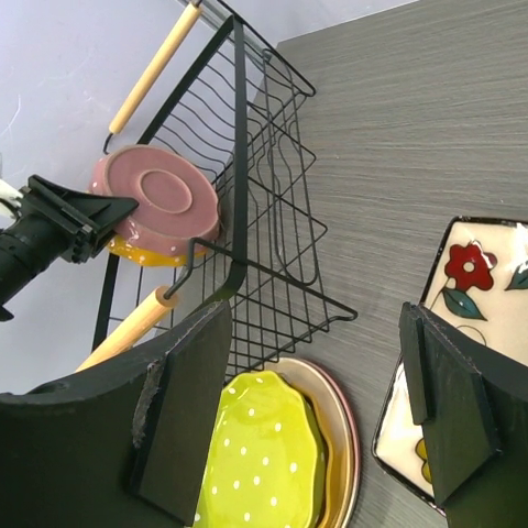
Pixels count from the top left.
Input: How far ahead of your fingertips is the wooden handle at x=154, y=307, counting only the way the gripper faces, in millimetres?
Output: 87 mm forward.
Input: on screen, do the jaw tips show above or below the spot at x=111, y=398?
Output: The jaw tips appear above the spot at x=111, y=398 in the 2D image.
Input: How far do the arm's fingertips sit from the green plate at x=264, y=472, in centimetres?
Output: I'd put it at 32.4 cm.
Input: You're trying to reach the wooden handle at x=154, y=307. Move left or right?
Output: Hmm, left.
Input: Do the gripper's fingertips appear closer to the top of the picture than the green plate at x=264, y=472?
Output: Yes.
